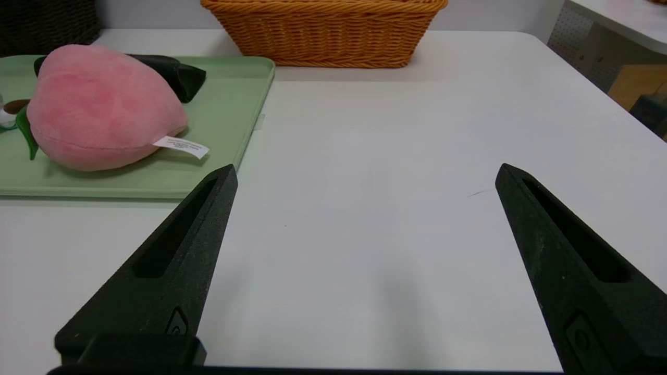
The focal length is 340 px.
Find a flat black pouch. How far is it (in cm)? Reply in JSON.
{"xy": [177, 75], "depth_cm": 35.6}
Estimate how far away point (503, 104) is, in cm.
37.3
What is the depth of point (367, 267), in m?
0.216
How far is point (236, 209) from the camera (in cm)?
25.3
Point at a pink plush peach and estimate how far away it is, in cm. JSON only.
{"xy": [101, 106], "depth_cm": 24.3}
